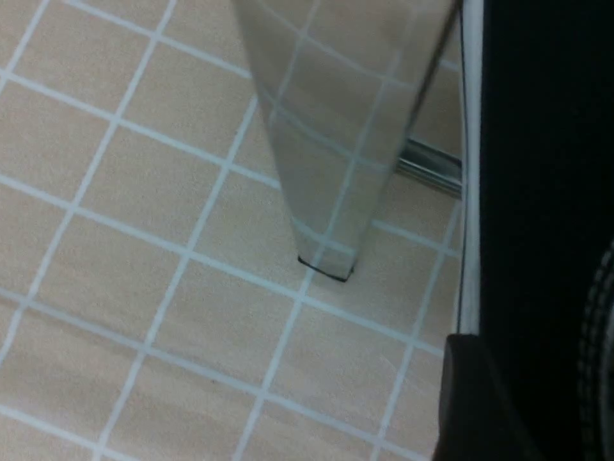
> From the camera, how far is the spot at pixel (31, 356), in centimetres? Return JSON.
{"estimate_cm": 22.4}
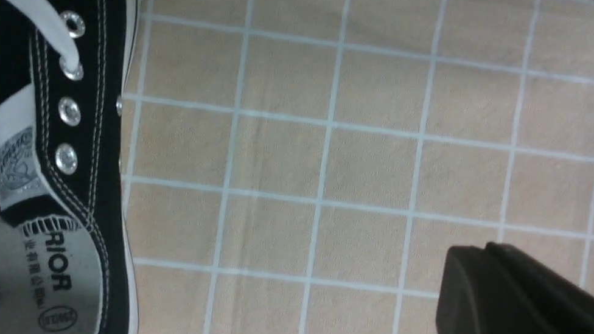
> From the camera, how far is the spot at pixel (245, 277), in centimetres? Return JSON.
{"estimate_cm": 27.2}
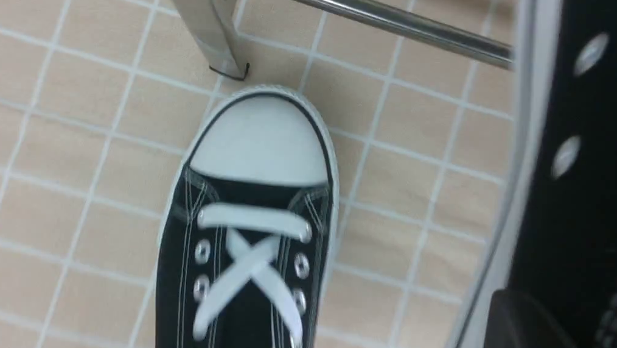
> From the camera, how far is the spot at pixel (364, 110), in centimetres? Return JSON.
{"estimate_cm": 33.2}
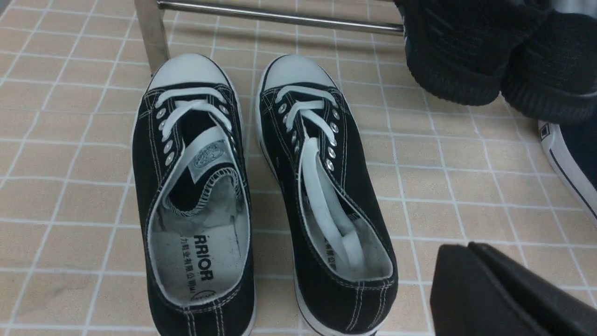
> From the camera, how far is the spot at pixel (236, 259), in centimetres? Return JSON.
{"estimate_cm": 29.7}
